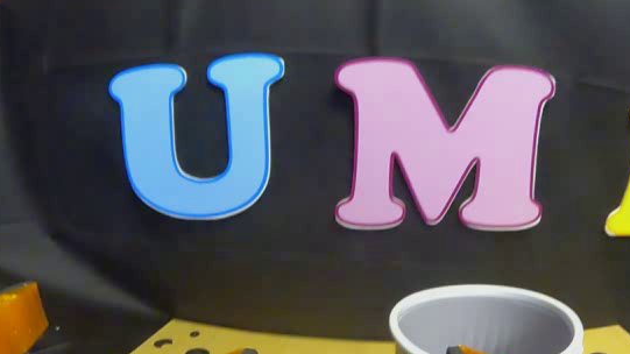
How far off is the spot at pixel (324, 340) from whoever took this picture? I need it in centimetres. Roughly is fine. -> about 72 centimetres
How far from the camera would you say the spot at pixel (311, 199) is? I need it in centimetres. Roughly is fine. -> about 58 centimetres
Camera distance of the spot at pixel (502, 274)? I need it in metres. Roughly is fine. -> about 0.57 metres
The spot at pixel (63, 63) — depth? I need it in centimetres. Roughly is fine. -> about 58 centimetres
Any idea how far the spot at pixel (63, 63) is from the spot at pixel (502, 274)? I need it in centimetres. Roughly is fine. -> about 93 centimetres
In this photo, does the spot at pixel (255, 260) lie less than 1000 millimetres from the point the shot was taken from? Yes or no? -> yes
